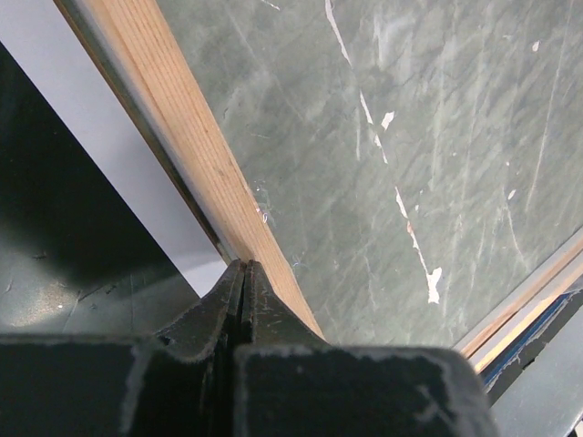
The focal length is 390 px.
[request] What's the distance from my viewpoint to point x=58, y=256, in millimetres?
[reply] Approximately 124 mm
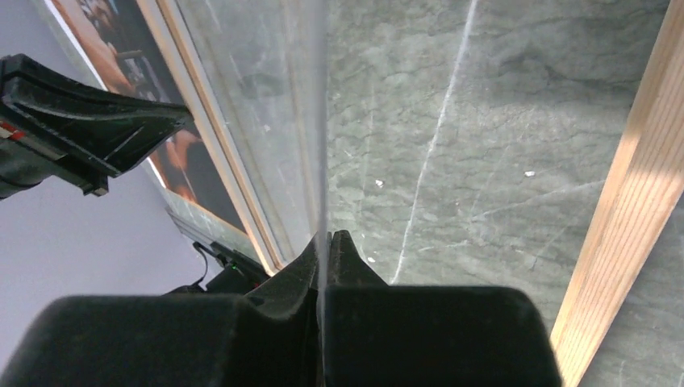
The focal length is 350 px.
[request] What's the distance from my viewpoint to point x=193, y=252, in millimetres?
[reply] Approximately 843 mm
